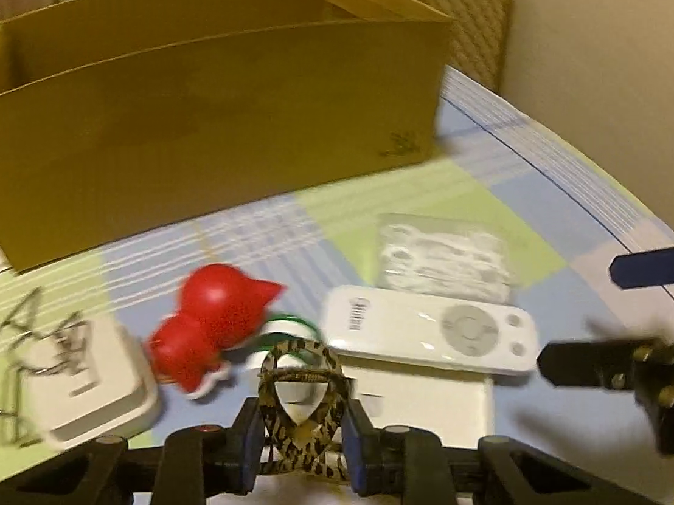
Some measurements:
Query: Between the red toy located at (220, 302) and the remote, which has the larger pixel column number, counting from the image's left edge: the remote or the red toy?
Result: the remote
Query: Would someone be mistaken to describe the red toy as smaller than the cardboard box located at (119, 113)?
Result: no
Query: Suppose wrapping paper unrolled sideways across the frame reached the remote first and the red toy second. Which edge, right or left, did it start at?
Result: right
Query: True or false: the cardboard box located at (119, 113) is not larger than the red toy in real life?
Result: false
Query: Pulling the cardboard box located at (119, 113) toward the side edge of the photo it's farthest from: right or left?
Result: right
